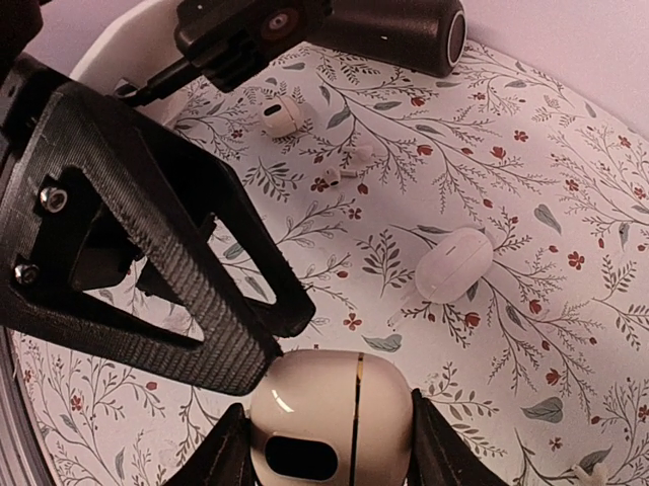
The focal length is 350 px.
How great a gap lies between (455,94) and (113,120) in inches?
14.40

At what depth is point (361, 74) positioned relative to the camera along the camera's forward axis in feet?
1.263

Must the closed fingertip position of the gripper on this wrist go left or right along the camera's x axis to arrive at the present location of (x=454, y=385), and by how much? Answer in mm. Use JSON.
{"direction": "right", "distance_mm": 87}

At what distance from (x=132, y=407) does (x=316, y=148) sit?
29.3cm

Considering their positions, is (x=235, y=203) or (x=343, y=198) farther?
(x=343, y=198)

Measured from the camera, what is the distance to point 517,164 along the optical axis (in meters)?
0.289

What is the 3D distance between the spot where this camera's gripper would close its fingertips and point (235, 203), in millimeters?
86

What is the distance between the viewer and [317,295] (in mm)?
260

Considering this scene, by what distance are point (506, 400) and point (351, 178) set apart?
223mm

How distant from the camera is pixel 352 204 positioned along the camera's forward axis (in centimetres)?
29.5

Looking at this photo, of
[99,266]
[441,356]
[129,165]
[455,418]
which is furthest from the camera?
[441,356]

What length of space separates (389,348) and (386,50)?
31.2 centimetres

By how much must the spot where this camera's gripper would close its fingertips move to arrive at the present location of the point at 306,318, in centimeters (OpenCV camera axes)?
(-0.9, -2.3, 3.6)

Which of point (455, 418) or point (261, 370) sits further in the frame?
point (455, 418)

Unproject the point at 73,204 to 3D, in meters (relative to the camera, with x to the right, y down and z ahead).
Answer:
(-0.060, -0.009, 0.067)

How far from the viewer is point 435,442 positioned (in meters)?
0.070

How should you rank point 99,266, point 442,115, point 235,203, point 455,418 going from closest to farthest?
1. point 99,266
2. point 235,203
3. point 455,418
4. point 442,115

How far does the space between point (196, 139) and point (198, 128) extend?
20mm

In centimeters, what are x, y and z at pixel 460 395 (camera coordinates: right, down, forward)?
(9.2, 10.5, 20.7)

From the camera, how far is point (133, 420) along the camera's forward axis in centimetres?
22.8

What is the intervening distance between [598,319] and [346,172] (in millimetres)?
253

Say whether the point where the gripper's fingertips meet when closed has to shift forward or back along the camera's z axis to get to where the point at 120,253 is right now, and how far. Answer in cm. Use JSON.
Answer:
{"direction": "forward", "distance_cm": 2.3}

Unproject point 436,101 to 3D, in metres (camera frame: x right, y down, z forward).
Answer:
(0.120, -0.152, 0.343)

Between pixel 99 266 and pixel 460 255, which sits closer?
pixel 99 266

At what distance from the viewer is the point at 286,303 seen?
129 millimetres

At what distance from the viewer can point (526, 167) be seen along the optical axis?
286 millimetres

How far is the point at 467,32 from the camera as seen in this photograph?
1.305 feet
